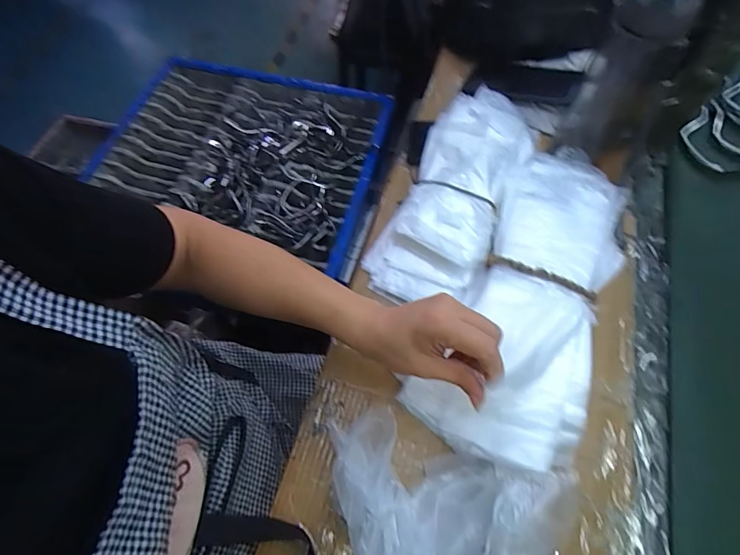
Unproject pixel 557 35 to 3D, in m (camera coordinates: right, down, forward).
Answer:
(0.282, -0.364, 0.636)

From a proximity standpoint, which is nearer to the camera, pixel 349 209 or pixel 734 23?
pixel 734 23

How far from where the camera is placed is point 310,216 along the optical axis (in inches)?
31.10

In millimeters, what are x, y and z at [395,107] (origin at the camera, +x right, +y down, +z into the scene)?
(70, -461, 1144)

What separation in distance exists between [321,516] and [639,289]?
1.404 feet

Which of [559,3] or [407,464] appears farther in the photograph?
[559,3]

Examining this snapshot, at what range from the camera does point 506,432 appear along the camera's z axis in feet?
1.296

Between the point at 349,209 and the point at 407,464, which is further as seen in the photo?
the point at 349,209

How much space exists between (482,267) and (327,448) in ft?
0.834

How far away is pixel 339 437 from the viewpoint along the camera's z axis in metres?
0.385

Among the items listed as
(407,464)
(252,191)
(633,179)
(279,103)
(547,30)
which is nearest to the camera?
(407,464)

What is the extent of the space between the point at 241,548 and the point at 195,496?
0.244 feet

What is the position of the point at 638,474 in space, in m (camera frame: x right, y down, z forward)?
(0.255, 0.188, 0.402)

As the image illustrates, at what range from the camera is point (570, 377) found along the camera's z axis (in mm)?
402

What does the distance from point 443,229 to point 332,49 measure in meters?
1.751

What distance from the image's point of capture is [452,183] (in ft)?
1.718

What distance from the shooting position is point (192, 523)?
0.355 meters

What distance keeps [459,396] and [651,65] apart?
41.7cm

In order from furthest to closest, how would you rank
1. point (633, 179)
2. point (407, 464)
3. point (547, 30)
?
point (547, 30) > point (633, 179) > point (407, 464)

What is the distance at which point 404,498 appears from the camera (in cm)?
35.8

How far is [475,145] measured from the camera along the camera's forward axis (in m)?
0.522

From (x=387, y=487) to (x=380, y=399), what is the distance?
0.098m

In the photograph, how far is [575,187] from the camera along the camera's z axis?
50.6cm
